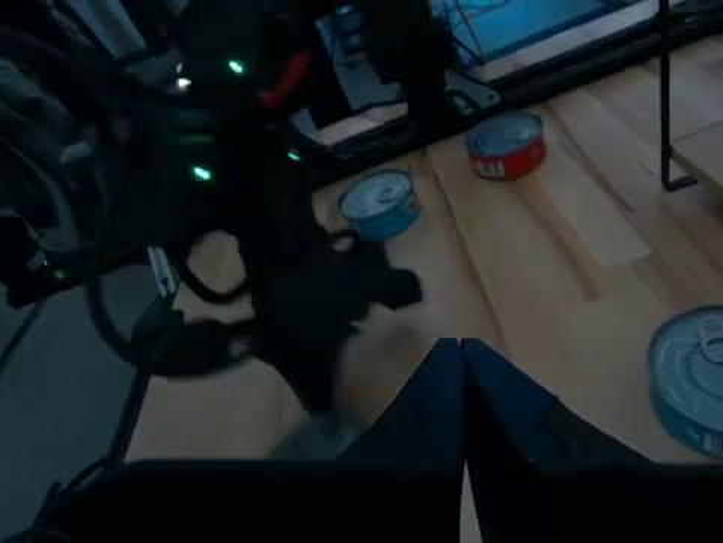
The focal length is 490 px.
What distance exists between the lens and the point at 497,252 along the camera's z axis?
1.434 ft

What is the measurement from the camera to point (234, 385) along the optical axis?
44.7 centimetres

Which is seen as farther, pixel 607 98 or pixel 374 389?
pixel 607 98

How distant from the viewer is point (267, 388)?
16.86 inches

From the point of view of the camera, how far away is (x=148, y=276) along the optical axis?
662 millimetres

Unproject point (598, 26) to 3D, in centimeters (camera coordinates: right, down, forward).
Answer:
(35.2, -36.4, 68.8)

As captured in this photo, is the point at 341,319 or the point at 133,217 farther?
the point at 341,319

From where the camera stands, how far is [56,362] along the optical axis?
7.833 ft

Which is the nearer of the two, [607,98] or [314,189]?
[607,98]

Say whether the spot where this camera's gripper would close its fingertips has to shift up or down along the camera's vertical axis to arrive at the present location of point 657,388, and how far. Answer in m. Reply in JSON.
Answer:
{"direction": "down", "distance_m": 0.047}

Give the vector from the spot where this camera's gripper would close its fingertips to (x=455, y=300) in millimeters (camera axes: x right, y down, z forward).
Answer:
(60, 6, 307)

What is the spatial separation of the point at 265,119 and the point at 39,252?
1.881 feet

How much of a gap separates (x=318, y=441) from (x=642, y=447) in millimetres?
220

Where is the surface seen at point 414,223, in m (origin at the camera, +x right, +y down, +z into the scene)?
(0.058, -0.051, 0.520)

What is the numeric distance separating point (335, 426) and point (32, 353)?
2694 mm

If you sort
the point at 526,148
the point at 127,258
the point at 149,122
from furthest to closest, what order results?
the point at 127,258
the point at 526,148
the point at 149,122

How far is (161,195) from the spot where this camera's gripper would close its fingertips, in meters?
0.212

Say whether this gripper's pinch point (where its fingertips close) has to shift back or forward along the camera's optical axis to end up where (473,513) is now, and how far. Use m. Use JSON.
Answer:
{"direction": "forward", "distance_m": 0.175}

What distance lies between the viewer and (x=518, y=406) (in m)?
0.069

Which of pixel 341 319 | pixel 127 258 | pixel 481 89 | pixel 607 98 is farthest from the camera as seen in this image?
pixel 127 258

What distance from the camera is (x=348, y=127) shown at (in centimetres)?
75.9

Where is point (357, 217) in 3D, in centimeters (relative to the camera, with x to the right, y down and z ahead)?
(-0.3, -5.5, 51.1)

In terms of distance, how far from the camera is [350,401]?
15.00 inches

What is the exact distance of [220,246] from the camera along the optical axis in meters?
0.652

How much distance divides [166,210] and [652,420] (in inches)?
11.97

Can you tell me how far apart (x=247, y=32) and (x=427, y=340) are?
0.255 metres
